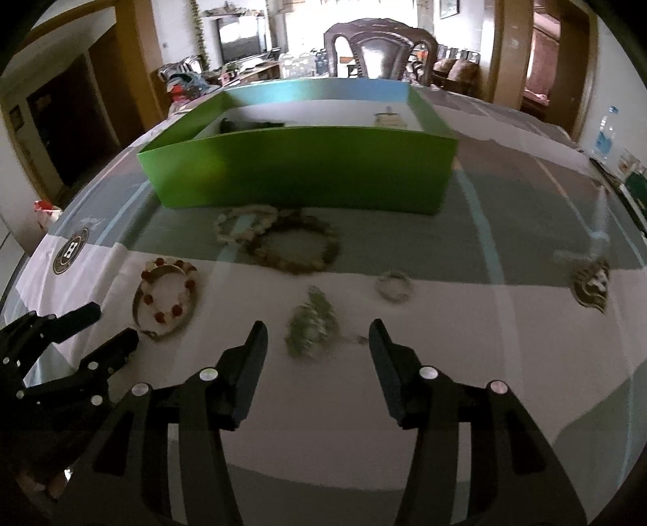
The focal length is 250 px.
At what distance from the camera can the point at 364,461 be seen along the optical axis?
0.314 feet

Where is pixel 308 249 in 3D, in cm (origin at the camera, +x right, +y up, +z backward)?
(-0.9, 0.9, -18.2)

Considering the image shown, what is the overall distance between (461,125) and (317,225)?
1.098 ft

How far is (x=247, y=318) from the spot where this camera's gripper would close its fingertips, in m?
0.052

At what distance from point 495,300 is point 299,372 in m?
0.142

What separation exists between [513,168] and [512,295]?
0.763ft

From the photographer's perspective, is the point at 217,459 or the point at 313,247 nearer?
the point at 217,459

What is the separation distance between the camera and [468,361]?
123 mm

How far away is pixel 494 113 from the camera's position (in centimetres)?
42.4

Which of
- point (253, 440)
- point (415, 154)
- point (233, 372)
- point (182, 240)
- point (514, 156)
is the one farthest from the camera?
point (514, 156)

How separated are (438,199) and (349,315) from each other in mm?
119

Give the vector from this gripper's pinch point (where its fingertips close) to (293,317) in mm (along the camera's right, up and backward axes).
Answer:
(-17, 3, -20)

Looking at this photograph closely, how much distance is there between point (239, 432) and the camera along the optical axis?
107mm

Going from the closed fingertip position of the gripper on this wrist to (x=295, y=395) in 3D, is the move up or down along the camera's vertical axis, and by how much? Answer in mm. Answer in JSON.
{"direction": "down", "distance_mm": 35}

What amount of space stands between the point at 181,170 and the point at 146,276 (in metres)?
0.096

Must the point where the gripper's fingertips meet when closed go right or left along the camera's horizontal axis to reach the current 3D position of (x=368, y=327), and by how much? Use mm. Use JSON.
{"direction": "right", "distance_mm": 27}

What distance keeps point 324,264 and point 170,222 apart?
0.163m

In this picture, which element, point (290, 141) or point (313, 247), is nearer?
point (290, 141)

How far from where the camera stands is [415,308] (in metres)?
0.148

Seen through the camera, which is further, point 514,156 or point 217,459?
point 514,156

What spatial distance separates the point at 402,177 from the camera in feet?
0.563

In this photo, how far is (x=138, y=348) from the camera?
13.6 cm

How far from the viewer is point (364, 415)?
112 mm

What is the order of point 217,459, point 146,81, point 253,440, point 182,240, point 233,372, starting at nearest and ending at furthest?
1. point 217,459
2. point 233,372
3. point 253,440
4. point 182,240
5. point 146,81

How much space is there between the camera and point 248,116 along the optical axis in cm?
30.9

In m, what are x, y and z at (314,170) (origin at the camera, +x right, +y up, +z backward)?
(-0.004, 0.069, -0.178)

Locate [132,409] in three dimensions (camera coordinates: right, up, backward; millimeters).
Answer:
(-58, -45, -50)
